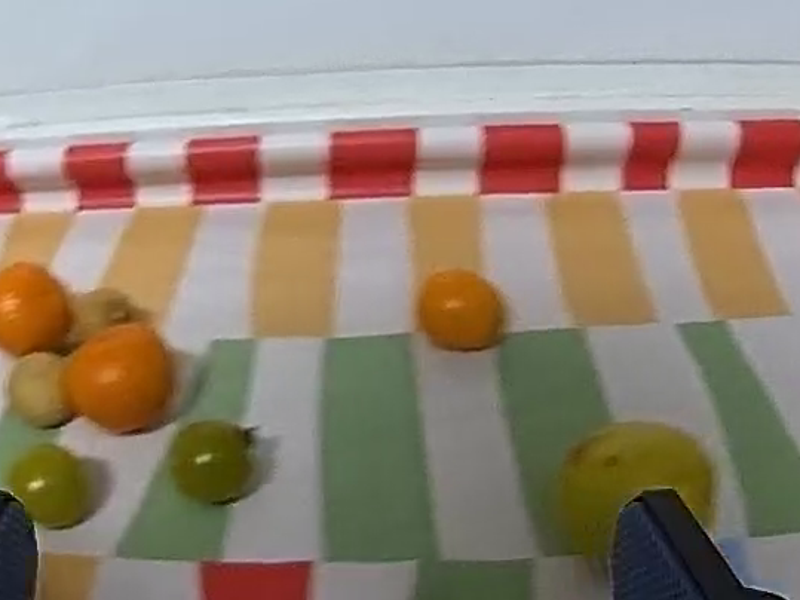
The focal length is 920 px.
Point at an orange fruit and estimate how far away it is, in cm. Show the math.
Position in the image: (116, 380)
Opposite edges: (94, 335), (149, 425)
Apparent span = sqrt((149 - 94)^2 + (425 - 335)^2) = 105 px
True span: about 3.9 cm
Distance from the camera = focal length * true span / apparent span = 920 * 3.9 / 105 = 34.2 cm
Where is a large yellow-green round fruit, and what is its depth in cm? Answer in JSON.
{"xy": [627, 461], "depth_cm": 24.8}
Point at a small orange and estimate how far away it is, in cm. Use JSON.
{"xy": [462, 314], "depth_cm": 35.4}
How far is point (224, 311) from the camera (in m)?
0.399
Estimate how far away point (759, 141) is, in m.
0.438
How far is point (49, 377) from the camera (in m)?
0.336
